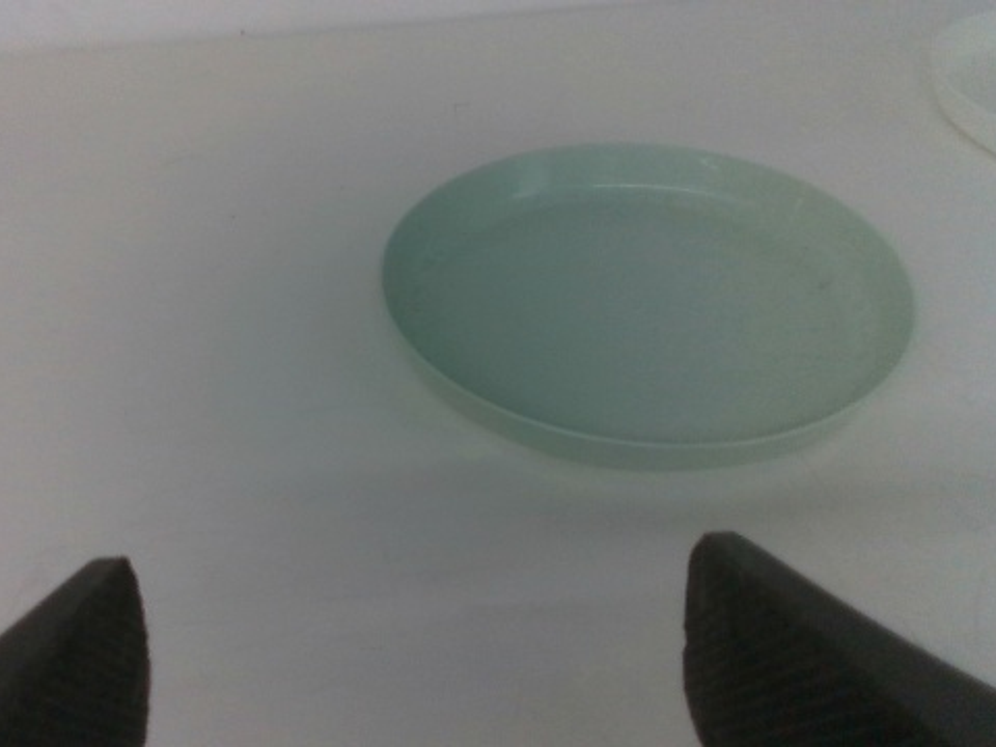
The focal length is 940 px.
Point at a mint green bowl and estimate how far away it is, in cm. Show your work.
Pixel: (650, 301)
Edges: (389, 307), (911, 307)
Size in the image = 911 - 389 = 522 px
Physical size: about 18.8 cm
Distance = focal length * physical size / size in the image = 940 * 18.8 / 522 = 33.9 cm
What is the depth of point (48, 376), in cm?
34.9
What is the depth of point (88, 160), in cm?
47.2
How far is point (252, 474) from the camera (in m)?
0.307
